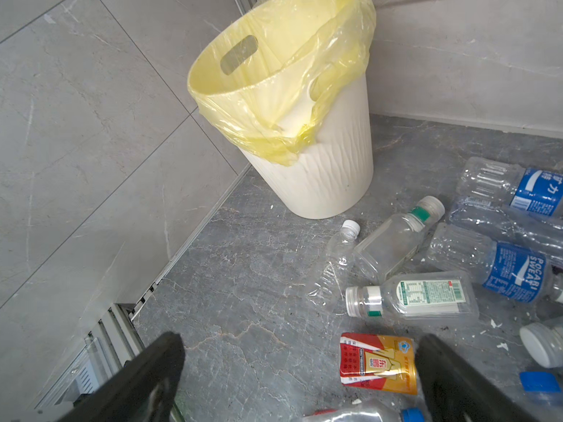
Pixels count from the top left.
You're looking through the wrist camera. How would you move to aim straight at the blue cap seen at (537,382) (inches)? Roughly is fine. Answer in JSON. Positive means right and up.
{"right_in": 10, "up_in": -7}

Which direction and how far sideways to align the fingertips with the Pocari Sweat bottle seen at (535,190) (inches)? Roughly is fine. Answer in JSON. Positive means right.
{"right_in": 13}

